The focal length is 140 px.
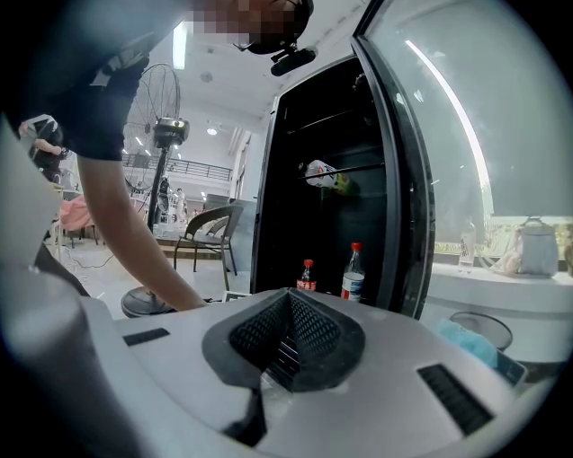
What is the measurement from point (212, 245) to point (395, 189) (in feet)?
3.721

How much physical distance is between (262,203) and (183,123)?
2.645ft

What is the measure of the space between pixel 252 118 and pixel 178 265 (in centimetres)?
340.8

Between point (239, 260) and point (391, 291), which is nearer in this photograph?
point (391, 291)

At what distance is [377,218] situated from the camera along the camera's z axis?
0.445 m

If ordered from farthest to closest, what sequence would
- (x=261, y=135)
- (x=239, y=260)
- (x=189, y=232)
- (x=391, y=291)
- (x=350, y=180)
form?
(x=261, y=135) > (x=239, y=260) > (x=189, y=232) > (x=350, y=180) > (x=391, y=291)

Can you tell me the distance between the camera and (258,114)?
2618mm

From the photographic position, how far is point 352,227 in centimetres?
51.1

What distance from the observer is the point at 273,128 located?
15.83 inches

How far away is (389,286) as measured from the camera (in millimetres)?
165

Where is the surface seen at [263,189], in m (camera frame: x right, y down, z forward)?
(-0.073, -0.124, 0.405)

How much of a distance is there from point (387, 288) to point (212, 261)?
6.695 feet

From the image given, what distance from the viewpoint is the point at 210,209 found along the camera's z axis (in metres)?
0.885

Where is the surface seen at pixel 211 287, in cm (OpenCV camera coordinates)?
(-66.2, 52.6, 106.7)

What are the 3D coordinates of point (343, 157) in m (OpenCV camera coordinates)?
(0.264, -0.334, 0.556)

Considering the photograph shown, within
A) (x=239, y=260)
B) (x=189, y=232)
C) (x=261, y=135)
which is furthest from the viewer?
(x=261, y=135)

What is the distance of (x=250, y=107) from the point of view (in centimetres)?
236.9

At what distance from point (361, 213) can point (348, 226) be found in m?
0.074

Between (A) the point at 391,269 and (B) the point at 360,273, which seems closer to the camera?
(A) the point at 391,269

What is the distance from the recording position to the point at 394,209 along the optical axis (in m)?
0.166

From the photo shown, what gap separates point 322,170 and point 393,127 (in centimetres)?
27.1

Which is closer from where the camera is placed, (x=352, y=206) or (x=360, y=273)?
(x=360, y=273)

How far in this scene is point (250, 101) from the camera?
2.206 m
